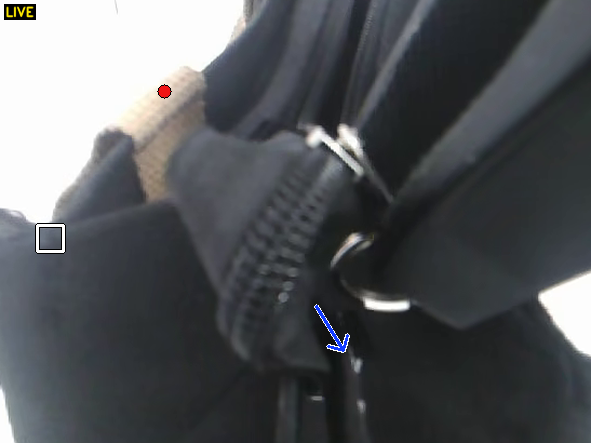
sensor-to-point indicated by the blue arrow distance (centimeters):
10
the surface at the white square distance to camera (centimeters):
9
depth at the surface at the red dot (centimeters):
12
